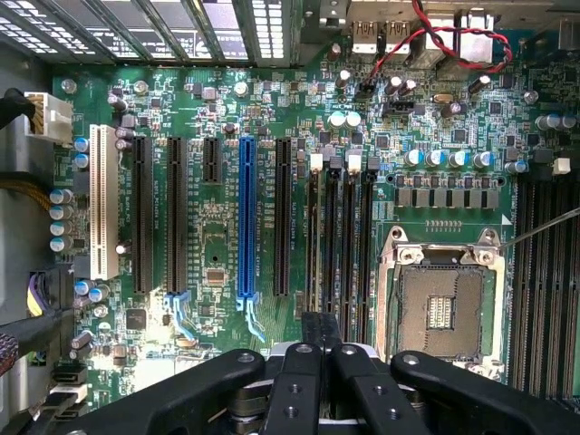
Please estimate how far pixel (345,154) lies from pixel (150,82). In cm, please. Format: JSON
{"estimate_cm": 12.0}
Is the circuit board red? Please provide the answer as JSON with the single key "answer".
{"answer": "no"}
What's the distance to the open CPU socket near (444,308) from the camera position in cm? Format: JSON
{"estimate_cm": 21.2}
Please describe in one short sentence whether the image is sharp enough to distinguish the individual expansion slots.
The image is sharp enough for the individual expansion slots to be clearly distinguished.
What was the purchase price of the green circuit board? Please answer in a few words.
The photo cannot show that.
